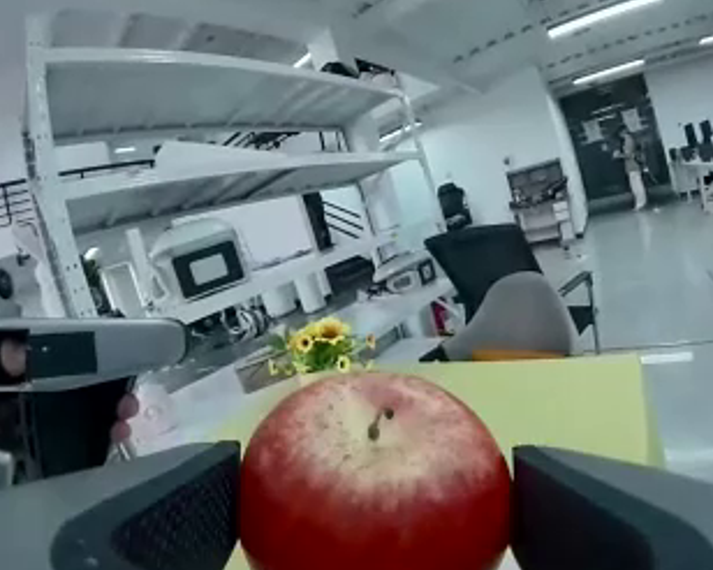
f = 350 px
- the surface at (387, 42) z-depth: 10.6 feet
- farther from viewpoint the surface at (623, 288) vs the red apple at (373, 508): The surface at (623, 288)
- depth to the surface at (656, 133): 13.8 feet
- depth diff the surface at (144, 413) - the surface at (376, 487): 3.0 feet
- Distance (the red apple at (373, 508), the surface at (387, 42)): 13.5 feet
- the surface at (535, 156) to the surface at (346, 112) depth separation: 8.3 feet
